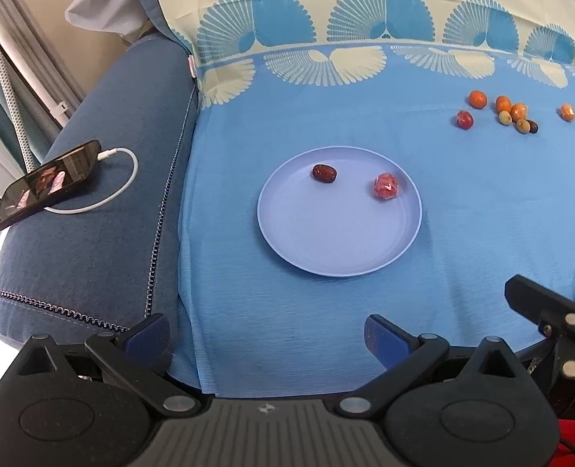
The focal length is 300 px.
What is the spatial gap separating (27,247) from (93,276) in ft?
0.278

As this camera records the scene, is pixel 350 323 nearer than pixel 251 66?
Yes

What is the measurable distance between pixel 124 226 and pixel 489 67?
0.788 m

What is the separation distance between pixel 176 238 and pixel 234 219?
0.261 ft

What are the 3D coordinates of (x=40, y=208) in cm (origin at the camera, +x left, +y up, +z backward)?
(25.9, 3.0, -23.5)

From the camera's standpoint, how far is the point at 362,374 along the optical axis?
0.261 metres

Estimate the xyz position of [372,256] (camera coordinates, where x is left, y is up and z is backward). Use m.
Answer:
(-0.095, -0.025, -0.321)

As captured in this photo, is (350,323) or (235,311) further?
(235,311)

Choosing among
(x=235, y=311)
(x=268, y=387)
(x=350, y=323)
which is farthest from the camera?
(x=235, y=311)

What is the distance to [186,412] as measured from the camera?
0.178ft

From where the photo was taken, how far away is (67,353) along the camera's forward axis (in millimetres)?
73

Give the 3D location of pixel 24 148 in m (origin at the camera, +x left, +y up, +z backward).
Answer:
(0.606, 0.207, -0.471)

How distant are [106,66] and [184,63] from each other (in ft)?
1.478

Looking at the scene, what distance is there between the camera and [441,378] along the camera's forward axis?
0.269ft

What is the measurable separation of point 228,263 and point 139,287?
111 mm

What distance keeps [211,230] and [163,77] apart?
0.311m

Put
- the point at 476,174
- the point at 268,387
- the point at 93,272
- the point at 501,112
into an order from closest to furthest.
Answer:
the point at 93,272
the point at 268,387
the point at 476,174
the point at 501,112

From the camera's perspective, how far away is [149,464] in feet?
0.121

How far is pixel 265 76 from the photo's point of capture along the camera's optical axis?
1.921ft

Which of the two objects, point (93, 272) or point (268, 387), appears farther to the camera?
point (268, 387)

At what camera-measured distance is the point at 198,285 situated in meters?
0.332

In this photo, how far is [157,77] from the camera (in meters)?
0.440

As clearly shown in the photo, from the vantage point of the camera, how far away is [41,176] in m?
0.257
